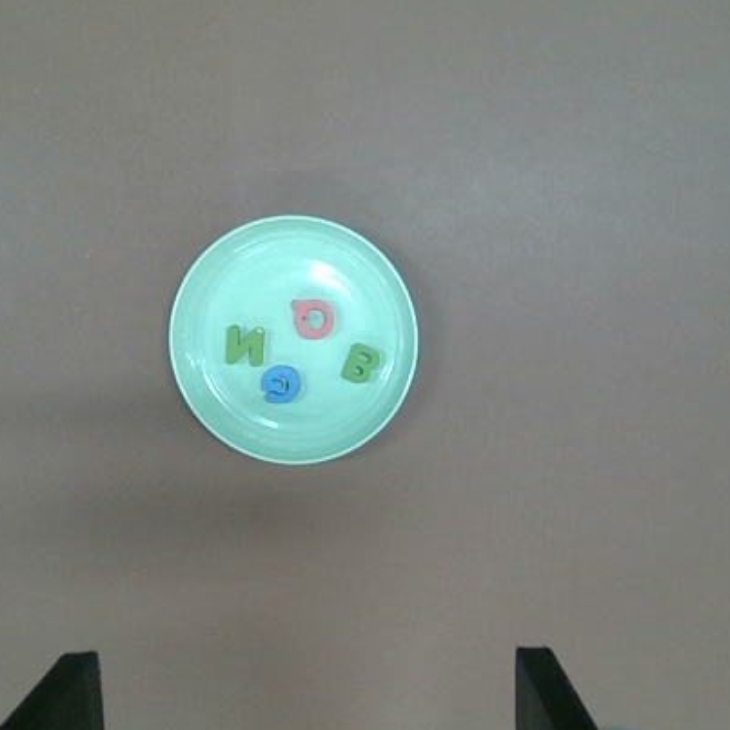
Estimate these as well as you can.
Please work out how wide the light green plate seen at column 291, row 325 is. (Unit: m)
around 0.197 meters
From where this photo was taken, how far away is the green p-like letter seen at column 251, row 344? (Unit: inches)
around 22.8 inches
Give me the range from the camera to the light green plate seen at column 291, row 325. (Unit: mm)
around 578 millimeters
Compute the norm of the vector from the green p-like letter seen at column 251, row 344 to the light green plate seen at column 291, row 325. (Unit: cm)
around 3.6 centimeters
